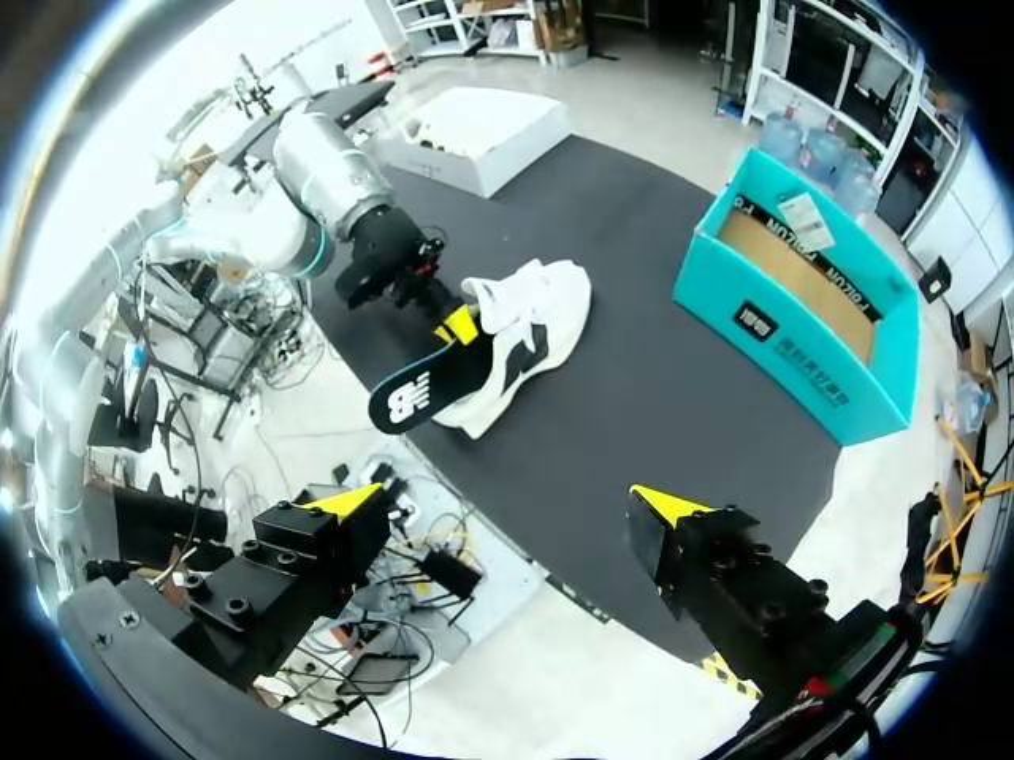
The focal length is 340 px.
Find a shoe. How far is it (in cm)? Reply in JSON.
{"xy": [533, 312], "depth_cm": 41.0}
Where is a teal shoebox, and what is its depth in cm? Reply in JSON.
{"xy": [754, 268], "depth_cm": 28.9}
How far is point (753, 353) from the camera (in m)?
0.392
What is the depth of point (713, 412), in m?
0.399
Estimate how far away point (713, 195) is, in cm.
51.5
